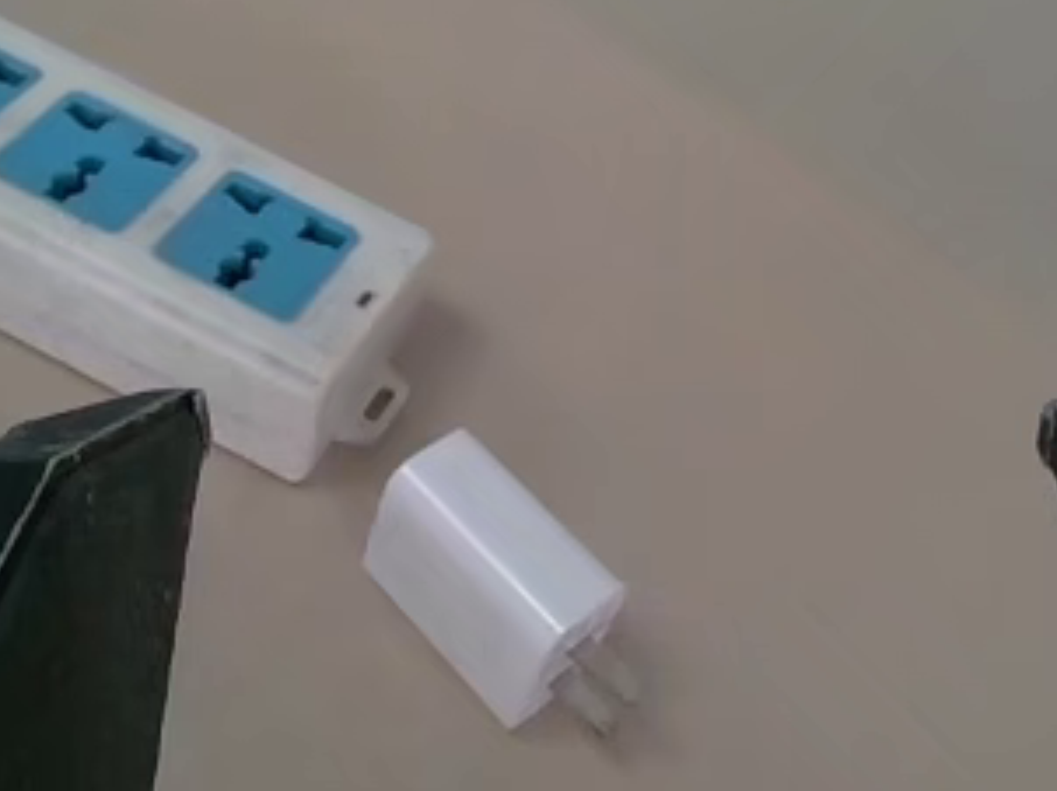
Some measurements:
If the white charger were in the middle of the frame, which direction, left or right, would the camera turn to put the power strip there instead?
left

If crop_x is updated from the white charger's center x to the power strip's center x, does the crop move toward the right or left?
left

In OpenGL-style texture coordinates with v = 0 at the bottom of the image, which has the greater v, the white charger or the power strip?
the power strip

